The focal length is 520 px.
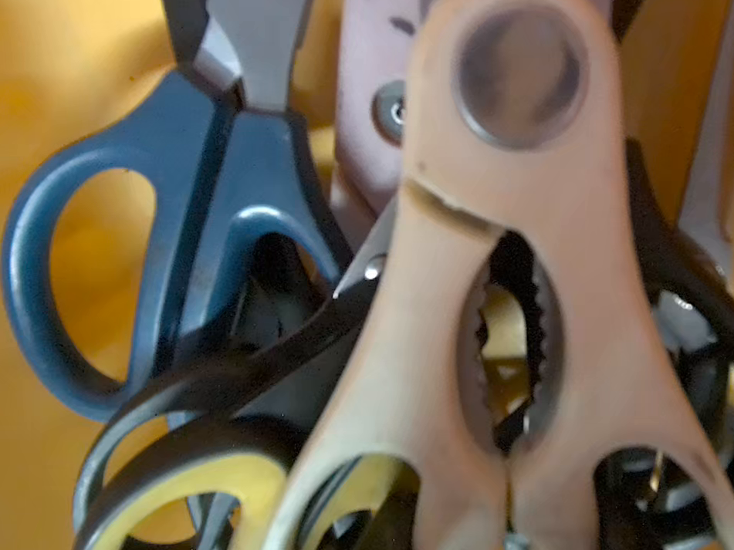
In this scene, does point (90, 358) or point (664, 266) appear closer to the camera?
point (664, 266)

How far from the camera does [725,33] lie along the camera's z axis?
71 mm

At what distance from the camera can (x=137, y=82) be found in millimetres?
127

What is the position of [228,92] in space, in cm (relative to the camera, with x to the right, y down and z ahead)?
(-2.2, -2.9, 9.6)

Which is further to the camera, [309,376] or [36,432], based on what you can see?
[36,432]

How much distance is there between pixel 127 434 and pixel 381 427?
1.94 inches

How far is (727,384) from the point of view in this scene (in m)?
0.082

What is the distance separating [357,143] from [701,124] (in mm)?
64

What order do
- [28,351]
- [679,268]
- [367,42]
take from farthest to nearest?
[28,351], [367,42], [679,268]

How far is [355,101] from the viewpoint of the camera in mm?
99

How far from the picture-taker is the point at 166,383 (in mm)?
102

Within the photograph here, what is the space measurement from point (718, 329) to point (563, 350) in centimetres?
2.7

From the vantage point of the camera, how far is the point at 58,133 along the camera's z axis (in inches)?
5.13

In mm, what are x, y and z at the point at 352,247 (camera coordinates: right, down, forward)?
(-2, -5, 106)

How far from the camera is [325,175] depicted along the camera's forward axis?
0.368ft

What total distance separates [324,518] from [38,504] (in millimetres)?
65

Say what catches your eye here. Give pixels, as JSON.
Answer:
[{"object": "cream scissors", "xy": [515, 222]}]

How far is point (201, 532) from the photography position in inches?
4.55
